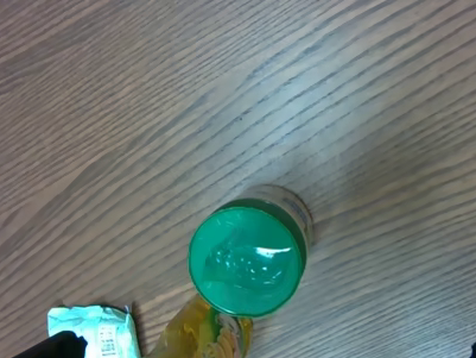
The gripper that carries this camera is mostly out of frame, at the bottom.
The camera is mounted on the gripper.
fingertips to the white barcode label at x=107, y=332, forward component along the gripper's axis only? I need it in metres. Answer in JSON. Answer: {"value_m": 0.167}
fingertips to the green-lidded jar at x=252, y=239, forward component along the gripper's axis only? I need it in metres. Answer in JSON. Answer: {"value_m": 0.113}
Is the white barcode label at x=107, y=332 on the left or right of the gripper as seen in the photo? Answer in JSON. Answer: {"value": "left"}
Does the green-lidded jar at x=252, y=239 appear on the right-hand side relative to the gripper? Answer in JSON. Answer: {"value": false}
